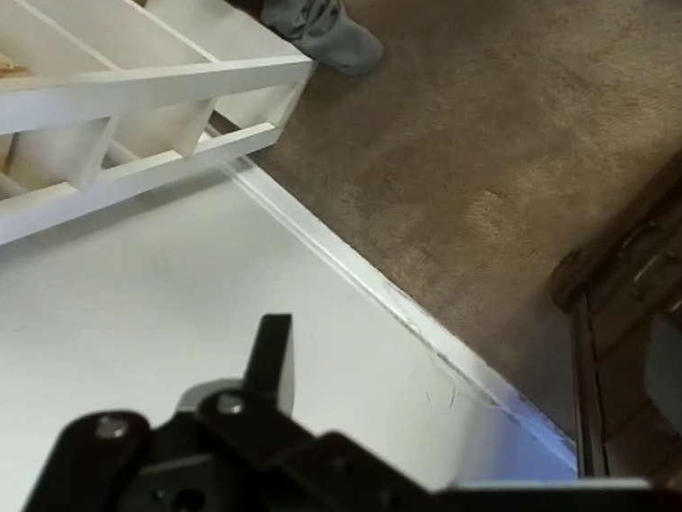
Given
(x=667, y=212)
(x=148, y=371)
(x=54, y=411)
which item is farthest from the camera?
(x=667, y=212)

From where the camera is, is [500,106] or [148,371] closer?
[148,371]

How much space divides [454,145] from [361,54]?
9.01 inches

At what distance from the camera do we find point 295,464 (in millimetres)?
92

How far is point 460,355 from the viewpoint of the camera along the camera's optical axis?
1.241m

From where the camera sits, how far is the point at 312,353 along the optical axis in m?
0.970

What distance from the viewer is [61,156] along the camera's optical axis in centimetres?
73.1

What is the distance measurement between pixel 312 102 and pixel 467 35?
306 millimetres

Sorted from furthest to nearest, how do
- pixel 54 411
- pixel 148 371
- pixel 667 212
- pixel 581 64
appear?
pixel 581 64
pixel 667 212
pixel 148 371
pixel 54 411

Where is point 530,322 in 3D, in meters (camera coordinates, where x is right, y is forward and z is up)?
(0.350, 1.224, -0.122)

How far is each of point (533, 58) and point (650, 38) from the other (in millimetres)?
181

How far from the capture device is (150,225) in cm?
96.4

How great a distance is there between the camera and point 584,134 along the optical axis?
1120 mm

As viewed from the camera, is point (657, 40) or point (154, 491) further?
point (657, 40)

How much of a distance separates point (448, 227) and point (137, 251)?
58.2 centimetres

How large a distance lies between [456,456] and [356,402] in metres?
0.188

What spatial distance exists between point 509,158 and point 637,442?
27.55 inches

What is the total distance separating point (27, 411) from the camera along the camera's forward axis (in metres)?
0.610

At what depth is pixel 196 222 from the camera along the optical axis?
1.049m

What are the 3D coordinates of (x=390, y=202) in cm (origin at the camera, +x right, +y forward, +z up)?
(9.4, 125.2, 10.1)

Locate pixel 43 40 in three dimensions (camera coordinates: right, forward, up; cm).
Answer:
(-31.2, 70.1, 22.6)

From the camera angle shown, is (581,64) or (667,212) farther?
(581,64)

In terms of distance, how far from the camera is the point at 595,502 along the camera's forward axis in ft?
0.304
